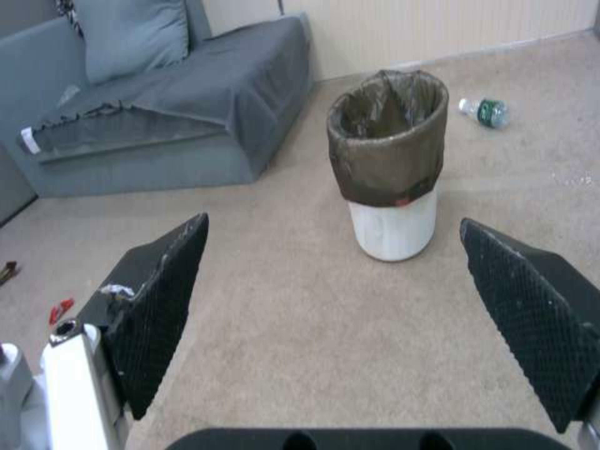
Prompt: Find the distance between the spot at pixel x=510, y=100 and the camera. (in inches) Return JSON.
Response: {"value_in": 40.9}

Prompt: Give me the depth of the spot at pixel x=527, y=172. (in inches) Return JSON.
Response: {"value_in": 31.2}

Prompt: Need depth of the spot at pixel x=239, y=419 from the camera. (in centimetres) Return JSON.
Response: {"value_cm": 58.2}

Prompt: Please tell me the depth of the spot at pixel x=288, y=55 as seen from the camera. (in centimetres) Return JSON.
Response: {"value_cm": 131.0}

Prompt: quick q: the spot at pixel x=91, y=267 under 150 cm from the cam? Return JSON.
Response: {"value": true}

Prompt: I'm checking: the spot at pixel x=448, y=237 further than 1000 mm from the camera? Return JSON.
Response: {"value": false}

